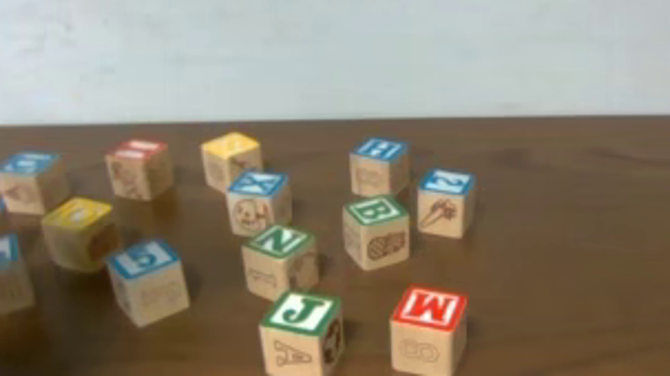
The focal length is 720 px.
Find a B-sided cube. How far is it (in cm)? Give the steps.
Location: (304, 326)
Endpoints: (259, 329), (344, 344)
Size in pixels = √((344 − 259)² + (344 − 329)²) = 86 px
True size ≈ 4.1 cm
Depth = focal length × true size / size in pixels = 720 × 4.1 / 86 = 34.3 cm
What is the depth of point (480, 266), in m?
0.42
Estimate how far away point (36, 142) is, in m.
0.57
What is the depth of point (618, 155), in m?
0.55
